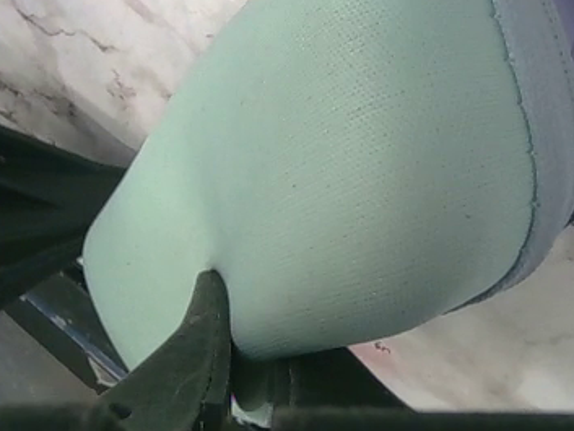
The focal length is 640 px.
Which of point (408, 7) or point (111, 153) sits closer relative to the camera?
point (408, 7)

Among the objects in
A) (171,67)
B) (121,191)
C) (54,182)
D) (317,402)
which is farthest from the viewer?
(54,182)

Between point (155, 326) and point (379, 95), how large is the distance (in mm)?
106

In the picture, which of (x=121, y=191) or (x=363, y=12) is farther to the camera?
(x=121, y=191)

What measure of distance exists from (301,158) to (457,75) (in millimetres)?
25

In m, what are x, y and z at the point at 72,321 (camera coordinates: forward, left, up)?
(0.412, 0.137, -0.068)

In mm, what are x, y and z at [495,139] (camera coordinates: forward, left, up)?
(82, -27, 10)

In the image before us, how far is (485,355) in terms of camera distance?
7.59 inches

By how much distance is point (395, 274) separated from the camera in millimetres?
90

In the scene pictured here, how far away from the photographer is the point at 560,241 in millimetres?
154

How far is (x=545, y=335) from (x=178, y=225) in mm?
104

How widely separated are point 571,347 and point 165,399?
0.426 ft

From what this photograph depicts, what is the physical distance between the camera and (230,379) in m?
0.09

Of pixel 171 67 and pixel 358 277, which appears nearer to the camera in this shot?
pixel 358 277

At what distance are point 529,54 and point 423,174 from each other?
0.02m

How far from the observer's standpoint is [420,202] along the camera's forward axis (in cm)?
8.5

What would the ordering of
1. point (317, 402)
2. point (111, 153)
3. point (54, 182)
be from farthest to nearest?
point (111, 153) > point (54, 182) > point (317, 402)

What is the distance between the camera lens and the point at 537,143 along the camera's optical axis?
0.08 metres

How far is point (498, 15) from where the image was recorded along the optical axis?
8.1 centimetres

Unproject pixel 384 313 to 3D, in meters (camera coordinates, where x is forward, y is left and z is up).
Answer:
(0.094, -0.014, -0.014)

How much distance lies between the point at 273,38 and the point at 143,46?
0.13 meters

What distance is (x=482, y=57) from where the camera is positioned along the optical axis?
0.08 meters

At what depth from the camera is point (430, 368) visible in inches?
8.38
